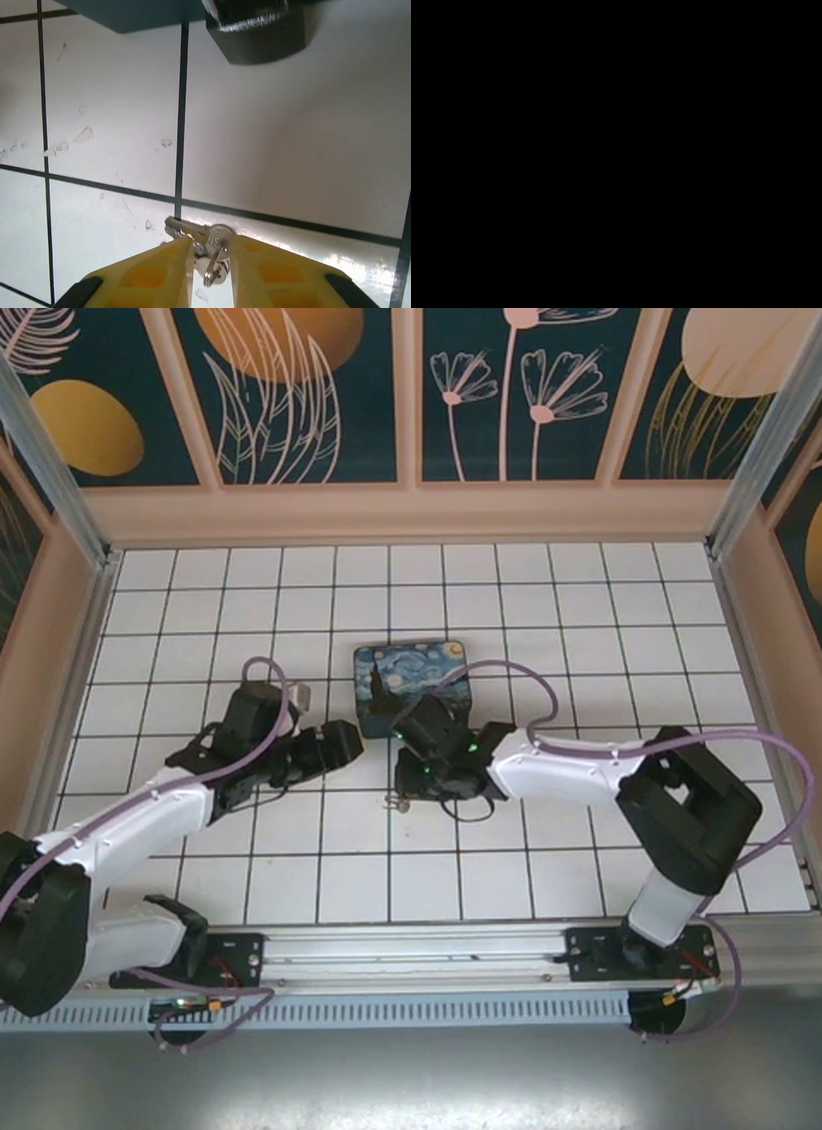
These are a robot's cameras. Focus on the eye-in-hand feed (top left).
Input: I want to know how far the key at (x=208, y=242) is from the camera. Give it in mm.
Output: about 127 mm
